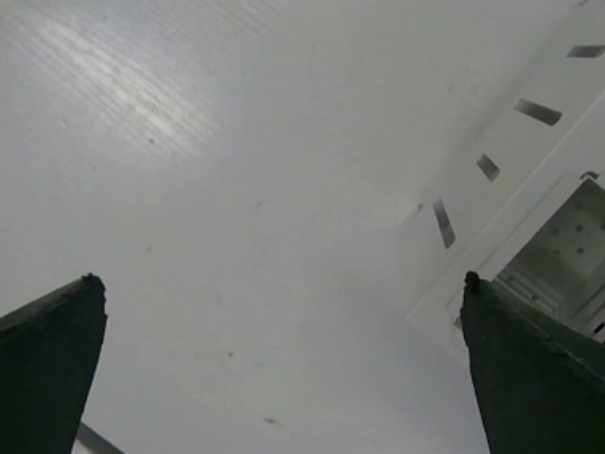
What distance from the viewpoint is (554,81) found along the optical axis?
10.60 inches

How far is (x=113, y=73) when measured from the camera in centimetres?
36.6

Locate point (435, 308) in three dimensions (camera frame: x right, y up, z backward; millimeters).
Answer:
(51, -31, -239)

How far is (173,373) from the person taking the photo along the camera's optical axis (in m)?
0.412

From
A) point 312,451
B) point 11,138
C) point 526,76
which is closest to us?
point 526,76

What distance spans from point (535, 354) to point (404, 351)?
29.0 centimetres

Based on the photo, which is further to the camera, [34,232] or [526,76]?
[34,232]

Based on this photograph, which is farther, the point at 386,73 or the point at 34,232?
the point at 34,232

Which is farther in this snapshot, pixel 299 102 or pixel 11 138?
pixel 11 138

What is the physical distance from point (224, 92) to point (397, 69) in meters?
0.099

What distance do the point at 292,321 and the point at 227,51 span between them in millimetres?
167

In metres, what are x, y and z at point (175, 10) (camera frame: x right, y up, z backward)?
(-0.072, 0.123, -0.351)

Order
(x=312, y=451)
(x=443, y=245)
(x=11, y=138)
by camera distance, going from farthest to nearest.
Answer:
(x=312, y=451), (x=11, y=138), (x=443, y=245)

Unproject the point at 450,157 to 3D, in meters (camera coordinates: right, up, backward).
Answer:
(0.083, 0.039, -0.351)

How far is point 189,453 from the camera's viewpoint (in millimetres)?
427

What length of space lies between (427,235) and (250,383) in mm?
176

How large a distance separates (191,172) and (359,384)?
16.9 cm

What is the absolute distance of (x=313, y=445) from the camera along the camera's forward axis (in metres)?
0.412

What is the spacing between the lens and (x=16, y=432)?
0.348 ft

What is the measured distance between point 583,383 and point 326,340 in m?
0.310

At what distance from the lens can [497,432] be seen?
0.122m

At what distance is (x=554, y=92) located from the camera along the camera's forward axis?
0.853 feet

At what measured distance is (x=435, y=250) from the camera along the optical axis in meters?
0.266
